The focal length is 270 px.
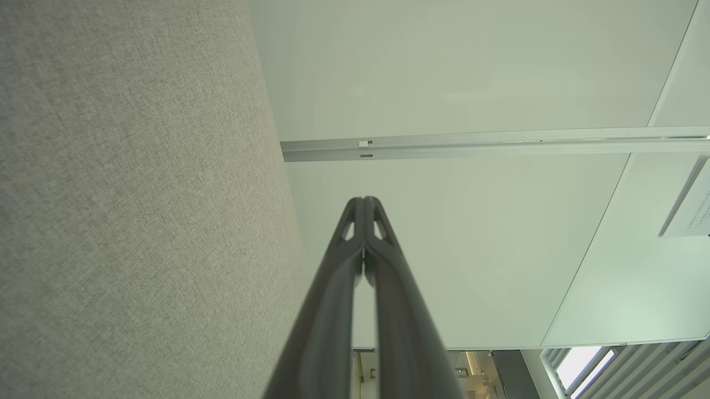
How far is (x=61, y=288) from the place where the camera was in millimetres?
113

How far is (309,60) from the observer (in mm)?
587

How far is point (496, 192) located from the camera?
72.1 cm

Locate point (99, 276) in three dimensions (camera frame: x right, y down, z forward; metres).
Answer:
(-0.128, 0.043, 0.129)

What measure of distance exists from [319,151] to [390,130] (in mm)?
189

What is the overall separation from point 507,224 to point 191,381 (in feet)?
2.648

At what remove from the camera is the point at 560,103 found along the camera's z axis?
0.590 metres

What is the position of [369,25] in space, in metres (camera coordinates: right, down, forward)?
(0.031, -0.338, 0.547)

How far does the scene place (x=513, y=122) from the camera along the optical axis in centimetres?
62.2

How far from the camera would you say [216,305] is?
22.2cm

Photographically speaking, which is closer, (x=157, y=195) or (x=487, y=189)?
(x=157, y=195)

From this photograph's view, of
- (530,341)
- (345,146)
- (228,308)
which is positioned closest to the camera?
(228,308)

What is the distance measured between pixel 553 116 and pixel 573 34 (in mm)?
169

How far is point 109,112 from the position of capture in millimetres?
135

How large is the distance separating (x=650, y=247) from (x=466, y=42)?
86.6 centimetres

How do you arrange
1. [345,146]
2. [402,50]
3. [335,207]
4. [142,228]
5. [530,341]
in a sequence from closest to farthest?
[142,228] → [402,50] → [345,146] → [335,207] → [530,341]

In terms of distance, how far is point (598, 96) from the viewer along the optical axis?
22.53 inches

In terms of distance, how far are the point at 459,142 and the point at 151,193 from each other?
638 millimetres

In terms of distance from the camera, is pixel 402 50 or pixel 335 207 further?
pixel 335 207

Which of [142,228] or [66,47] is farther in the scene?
[142,228]

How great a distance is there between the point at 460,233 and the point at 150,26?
0.817 metres

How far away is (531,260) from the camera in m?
0.832

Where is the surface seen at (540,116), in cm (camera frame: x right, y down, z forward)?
(42.7, -17.0, 61.0)
